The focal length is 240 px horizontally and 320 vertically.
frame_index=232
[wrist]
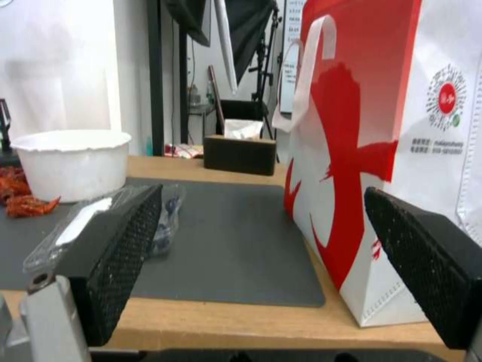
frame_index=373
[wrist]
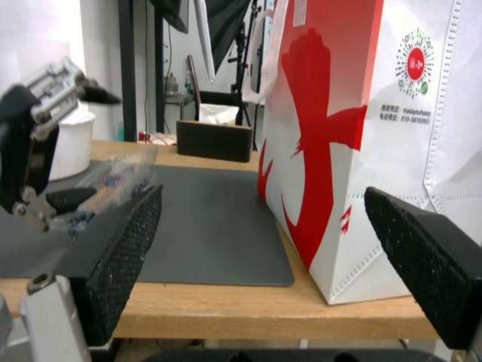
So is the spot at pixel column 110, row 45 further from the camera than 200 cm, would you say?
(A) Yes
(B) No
B

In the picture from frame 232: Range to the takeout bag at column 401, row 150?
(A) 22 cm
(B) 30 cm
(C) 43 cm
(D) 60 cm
A

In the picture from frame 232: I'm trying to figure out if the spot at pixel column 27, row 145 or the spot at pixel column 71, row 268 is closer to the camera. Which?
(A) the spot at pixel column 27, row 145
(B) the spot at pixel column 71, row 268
B

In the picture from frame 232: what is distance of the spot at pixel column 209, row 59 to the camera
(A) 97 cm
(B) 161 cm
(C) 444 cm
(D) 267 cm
D

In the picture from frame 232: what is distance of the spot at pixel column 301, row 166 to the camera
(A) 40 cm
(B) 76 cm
A

